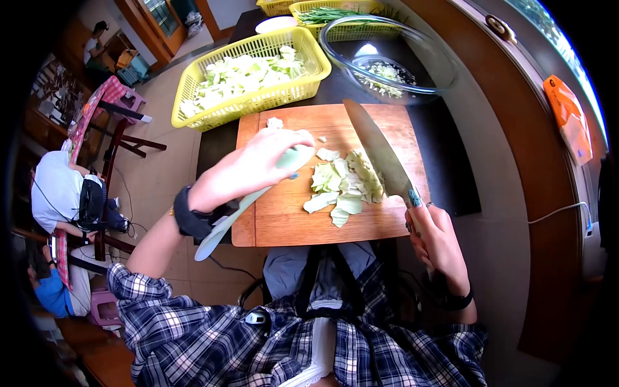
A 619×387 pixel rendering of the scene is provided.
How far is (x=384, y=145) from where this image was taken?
9.92 inches

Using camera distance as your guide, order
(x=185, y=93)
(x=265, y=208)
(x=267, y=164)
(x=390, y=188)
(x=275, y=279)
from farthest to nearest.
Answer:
(x=275, y=279) > (x=185, y=93) > (x=265, y=208) > (x=390, y=188) > (x=267, y=164)

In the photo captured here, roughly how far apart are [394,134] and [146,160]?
6.196 feet

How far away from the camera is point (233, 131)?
401 mm

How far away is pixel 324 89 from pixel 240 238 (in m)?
0.372

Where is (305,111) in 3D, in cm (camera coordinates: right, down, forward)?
(-1.2, -17.8, 36.0)

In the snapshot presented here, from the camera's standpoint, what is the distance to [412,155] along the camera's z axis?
32.3 centimetres

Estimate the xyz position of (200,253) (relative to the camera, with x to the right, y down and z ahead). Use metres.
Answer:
(-0.184, 0.085, 0.285)

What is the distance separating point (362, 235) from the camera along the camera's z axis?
0.296 meters

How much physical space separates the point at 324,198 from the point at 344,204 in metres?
0.032

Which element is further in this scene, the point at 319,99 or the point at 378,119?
the point at 319,99

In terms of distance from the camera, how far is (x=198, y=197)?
0.175 meters

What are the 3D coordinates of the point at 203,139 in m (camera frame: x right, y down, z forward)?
(-0.243, -0.141, 0.383)

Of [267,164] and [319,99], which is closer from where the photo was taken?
[267,164]

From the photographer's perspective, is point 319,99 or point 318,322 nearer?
point 318,322

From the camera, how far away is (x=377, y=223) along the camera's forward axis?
300 mm

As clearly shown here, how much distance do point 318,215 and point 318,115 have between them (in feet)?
0.635

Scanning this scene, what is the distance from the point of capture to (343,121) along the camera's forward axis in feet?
1.155

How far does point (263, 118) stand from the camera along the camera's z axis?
361 millimetres

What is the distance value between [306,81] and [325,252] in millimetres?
463

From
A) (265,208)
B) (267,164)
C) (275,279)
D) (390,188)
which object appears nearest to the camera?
(267,164)

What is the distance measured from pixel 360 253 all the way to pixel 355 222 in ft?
0.973

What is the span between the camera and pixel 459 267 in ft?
0.617
